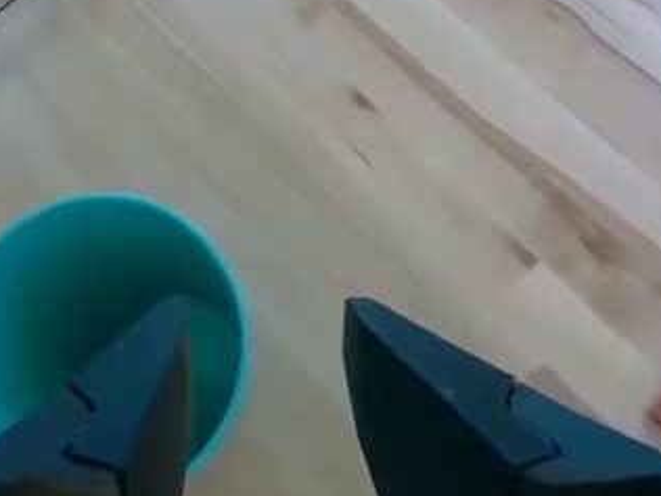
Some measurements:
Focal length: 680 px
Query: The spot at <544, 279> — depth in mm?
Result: ~447mm.
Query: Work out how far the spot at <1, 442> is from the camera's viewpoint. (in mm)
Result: ~60mm.
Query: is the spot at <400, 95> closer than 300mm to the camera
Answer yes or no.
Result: No.
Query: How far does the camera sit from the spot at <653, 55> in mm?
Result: ~484mm.
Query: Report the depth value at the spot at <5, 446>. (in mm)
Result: ~59mm.
